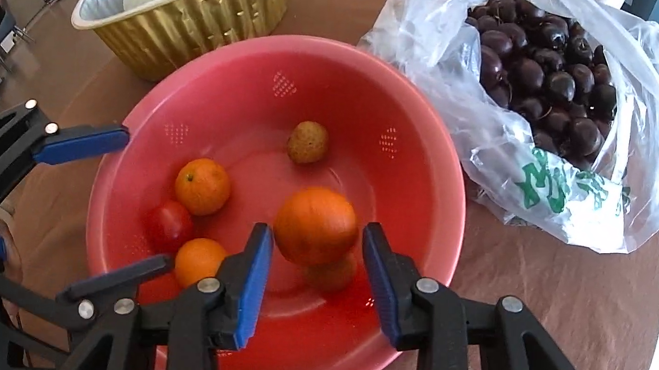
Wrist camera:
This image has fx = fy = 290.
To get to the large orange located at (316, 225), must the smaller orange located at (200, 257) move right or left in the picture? right
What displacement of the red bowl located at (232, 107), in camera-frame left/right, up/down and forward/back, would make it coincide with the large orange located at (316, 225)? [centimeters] right 5.6 centimeters / down 6.0 centimeters / back 7.8 centimeters
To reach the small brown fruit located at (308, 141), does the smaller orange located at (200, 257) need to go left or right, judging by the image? right
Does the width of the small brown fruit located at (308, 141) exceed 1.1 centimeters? yep
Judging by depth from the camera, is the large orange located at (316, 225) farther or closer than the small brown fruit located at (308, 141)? closer
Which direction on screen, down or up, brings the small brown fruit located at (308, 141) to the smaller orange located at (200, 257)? down
